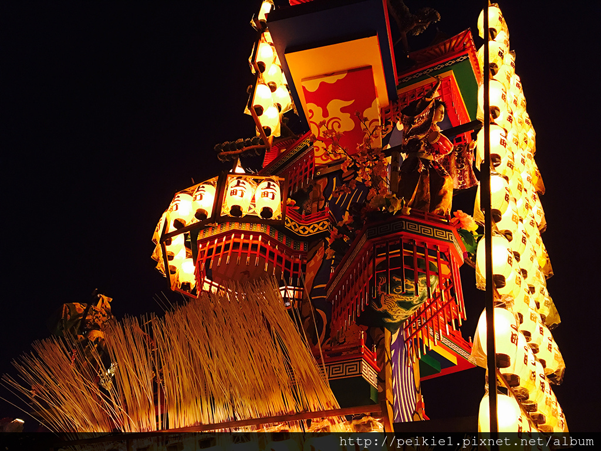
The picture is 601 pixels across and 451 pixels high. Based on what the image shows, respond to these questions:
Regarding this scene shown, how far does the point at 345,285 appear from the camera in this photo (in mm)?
5121

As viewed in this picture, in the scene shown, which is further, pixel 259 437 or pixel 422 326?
pixel 422 326

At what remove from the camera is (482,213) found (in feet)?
15.6

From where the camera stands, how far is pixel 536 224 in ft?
18.1

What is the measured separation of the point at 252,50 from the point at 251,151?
5.20 ft

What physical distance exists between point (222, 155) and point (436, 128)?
11.1ft

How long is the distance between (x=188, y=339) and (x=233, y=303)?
1.21 ft

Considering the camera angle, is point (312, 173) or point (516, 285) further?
point (312, 173)

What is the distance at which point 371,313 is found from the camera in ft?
15.8

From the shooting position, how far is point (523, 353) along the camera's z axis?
3562 mm

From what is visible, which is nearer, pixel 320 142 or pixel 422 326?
pixel 422 326

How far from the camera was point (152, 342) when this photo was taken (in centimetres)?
381

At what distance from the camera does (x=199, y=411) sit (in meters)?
3.47

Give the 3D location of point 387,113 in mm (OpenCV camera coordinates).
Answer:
(1011, -1297, 6730)

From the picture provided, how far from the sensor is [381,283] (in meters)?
4.73

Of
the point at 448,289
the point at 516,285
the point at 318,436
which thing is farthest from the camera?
the point at 448,289

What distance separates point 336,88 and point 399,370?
3120 mm

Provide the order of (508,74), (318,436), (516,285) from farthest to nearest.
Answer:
(508,74) → (516,285) → (318,436)

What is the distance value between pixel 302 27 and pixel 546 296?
142 inches

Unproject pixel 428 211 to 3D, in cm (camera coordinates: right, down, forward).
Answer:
(116, -12, 523)

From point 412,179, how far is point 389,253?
100 cm

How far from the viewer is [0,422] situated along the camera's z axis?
5355 millimetres

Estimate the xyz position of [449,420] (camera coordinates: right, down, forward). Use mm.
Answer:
(1216, 1589, 4723)
